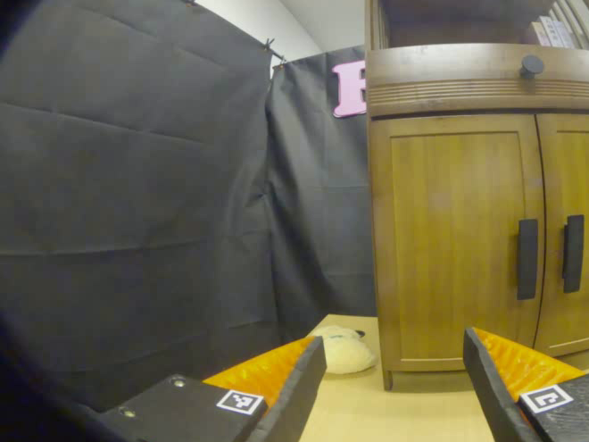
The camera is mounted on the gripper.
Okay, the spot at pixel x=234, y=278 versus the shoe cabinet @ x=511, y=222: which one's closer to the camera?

shoe cabinet @ x=511, y=222

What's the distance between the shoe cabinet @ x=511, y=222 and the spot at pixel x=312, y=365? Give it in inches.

16.2

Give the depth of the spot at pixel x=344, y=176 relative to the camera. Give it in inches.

49.4

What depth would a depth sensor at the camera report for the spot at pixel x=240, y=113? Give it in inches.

49.9

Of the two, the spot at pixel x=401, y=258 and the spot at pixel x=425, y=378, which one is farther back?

spot at pixel x=425, y=378

